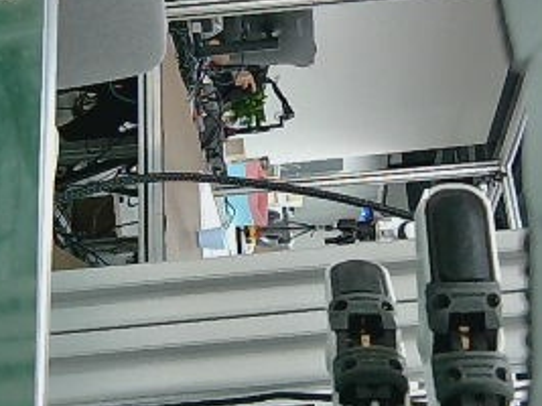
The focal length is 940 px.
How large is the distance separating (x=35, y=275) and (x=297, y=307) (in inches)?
6.56

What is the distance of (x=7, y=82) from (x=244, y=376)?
19.5cm

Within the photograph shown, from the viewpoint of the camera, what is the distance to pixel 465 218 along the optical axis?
229 millimetres

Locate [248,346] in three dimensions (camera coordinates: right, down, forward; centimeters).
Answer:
(-1.0, 6.6, 43.5)

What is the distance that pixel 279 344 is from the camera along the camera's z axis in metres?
0.435

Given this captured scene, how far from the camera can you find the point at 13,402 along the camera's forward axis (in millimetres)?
270

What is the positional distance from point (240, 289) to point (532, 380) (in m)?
0.372

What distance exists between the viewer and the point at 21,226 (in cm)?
29.1

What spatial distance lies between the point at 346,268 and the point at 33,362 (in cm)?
11.1

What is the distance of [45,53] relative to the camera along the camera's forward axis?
0.344 meters

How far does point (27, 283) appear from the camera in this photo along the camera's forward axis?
0.291 metres

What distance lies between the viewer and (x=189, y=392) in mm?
431

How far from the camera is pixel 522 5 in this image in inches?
3.22

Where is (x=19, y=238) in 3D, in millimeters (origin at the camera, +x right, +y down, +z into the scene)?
(-77, 11, 288)

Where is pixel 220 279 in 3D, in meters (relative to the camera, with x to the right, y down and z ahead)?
(-0.024, 0.036, 0.445)

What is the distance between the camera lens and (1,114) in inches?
11.09
